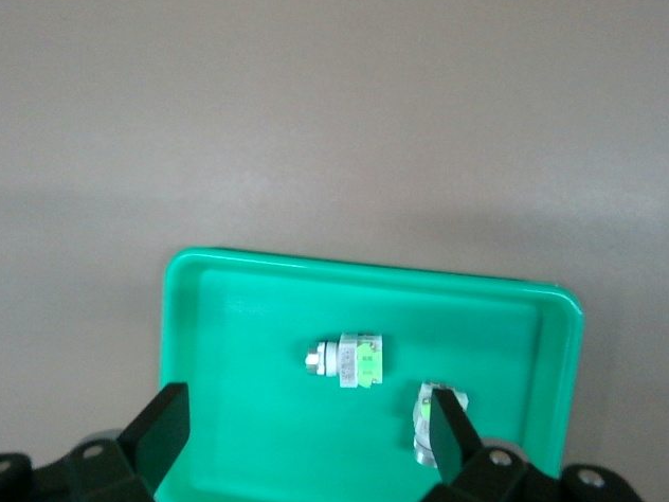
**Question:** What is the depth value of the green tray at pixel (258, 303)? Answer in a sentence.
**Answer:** The camera is separated from the green tray at pixel (258, 303) by 35.9 cm.

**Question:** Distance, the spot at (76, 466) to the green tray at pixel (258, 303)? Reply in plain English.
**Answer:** Straight-line distance, the spot at (76, 466) to the green tray at pixel (258, 303): 26.1 cm.

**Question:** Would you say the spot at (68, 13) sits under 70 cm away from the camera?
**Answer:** yes

